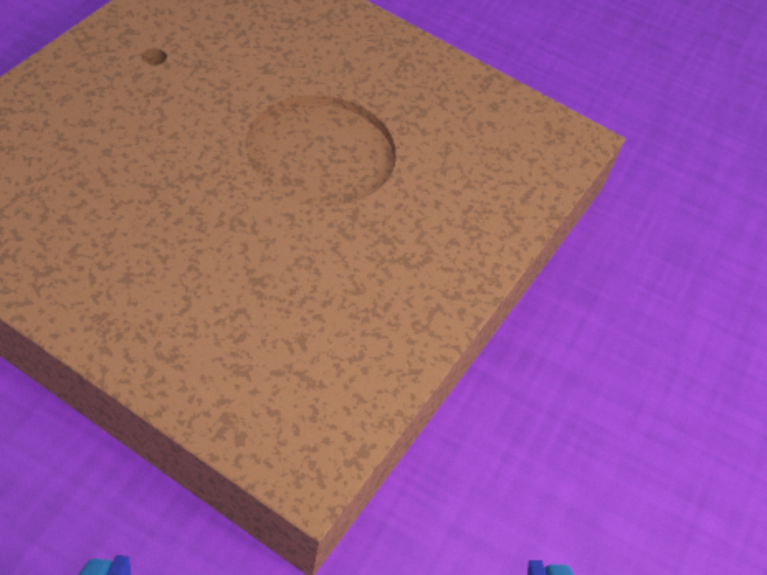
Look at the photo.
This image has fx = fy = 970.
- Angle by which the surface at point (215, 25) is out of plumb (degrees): 90
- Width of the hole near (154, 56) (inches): 0.4
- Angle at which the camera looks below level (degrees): 53
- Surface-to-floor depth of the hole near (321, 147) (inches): 0.2
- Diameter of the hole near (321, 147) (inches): 2.1
